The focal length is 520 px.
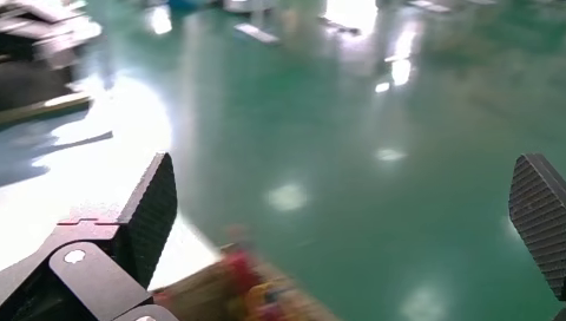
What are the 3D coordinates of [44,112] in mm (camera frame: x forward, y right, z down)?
(1685, -767, -156)

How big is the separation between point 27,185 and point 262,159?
1296 mm

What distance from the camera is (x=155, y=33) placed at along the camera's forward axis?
11.939 feet

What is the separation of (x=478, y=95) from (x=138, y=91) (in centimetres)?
192.9

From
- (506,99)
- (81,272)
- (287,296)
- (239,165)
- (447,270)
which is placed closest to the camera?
(81,272)

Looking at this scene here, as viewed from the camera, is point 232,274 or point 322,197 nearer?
point 232,274

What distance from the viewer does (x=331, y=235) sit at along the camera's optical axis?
73.54 inches

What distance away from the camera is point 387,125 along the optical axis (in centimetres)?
258.0

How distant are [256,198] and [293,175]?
221mm

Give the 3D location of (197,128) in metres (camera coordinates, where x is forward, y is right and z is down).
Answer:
(2.517, -0.412, -0.160)

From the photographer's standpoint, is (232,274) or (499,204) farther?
(499,204)

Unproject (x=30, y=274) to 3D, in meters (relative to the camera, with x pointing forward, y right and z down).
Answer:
(0.097, -0.046, 0.021)

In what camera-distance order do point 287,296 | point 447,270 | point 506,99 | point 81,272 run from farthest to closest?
point 506,99, point 447,270, point 287,296, point 81,272

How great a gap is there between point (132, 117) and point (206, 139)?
436 mm

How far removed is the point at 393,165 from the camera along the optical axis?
2274 millimetres

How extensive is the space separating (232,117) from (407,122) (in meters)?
0.89

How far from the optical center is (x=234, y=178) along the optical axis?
216.1cm

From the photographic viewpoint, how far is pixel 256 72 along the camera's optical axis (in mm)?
3078

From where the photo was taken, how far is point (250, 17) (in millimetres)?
3966

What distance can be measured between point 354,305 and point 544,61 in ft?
8.72

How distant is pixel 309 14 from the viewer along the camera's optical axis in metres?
4.07

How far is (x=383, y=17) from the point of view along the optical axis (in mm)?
4117

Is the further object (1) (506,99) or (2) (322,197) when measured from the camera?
(1) (506,99)
